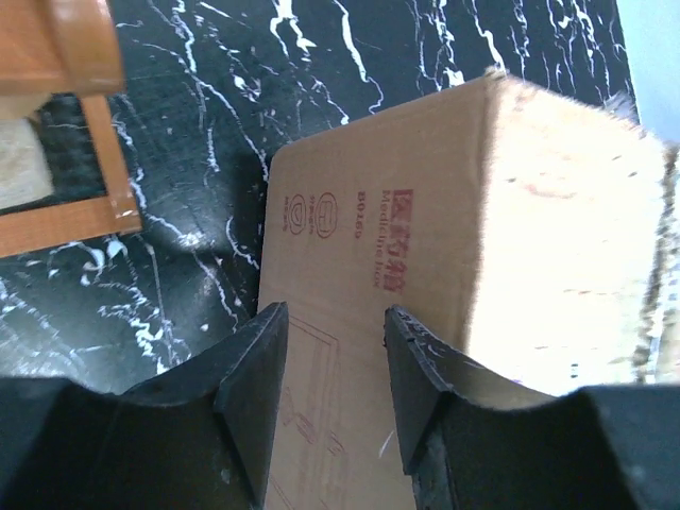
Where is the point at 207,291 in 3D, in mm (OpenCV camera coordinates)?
(-88, 22, 273)

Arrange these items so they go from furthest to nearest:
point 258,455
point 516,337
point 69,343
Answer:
point 69,343
point 516,337
point 258,455

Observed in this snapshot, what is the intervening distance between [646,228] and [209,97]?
246 millimetres

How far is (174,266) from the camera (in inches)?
10.31

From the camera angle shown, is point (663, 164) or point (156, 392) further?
point (663, 164)

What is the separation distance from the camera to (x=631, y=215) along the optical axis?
15.9cm

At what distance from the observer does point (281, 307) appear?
0.142 metres

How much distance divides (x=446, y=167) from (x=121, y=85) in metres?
0.095

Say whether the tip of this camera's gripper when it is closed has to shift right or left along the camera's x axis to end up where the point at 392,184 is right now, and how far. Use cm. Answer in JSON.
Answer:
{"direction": "right", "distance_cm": 2.1}

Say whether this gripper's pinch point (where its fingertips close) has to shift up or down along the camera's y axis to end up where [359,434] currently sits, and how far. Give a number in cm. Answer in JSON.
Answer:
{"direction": "down", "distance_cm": 5.0}

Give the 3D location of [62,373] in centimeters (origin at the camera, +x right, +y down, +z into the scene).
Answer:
(-16.2, 6.6, 23.7)

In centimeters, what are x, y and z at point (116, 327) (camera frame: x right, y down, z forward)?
(-13.6, 4.2, 24.9)

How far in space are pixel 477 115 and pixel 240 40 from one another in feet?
0.675

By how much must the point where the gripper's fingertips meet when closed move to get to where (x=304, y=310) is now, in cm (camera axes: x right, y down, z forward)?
(-1.7, 0.7, 6.5)

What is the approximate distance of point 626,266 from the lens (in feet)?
0.531

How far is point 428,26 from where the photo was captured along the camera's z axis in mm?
338

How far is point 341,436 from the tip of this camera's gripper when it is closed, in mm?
61

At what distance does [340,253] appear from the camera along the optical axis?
18.6 cm

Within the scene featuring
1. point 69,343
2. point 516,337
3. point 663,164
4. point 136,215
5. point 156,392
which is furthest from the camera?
point 69,343

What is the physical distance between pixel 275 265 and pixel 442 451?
18.7 cm

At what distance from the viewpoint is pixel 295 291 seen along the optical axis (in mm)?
224

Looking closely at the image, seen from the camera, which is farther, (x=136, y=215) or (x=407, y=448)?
(x=136, y=215)

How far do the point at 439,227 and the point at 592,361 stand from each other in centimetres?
8.6

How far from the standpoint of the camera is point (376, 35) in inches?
12.42

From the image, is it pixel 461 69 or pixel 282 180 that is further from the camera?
pixel 461 69

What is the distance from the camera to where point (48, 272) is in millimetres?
230

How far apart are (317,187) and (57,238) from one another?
136 mm
